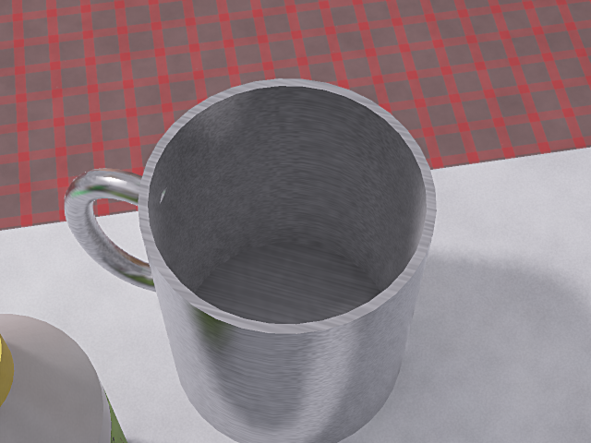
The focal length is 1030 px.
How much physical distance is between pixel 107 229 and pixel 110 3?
126.6 cm

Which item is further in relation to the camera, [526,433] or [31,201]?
[31,201]

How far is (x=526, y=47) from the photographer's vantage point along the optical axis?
1.590 m

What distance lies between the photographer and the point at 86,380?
287 millimetres

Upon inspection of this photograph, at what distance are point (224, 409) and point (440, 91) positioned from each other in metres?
1.237

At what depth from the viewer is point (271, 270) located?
42.0 cm

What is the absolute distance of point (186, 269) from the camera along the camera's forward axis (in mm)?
391

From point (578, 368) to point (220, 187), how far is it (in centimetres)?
15.8

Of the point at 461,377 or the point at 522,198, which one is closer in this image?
the point at 461,377

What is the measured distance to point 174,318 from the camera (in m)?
0.322

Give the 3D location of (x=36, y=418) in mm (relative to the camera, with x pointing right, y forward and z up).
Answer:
(-67, 266, -51)

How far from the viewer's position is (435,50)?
158.6 cm

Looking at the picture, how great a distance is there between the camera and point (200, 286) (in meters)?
0.416

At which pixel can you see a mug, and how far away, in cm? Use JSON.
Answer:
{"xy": [277, 249], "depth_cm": 42.5}

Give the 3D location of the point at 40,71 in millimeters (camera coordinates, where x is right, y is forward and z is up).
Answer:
(-388, 1562, 228)

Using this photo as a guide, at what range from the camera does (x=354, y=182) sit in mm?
371

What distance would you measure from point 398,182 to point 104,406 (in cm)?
12.2

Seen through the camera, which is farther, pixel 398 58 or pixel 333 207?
pixel 398 58
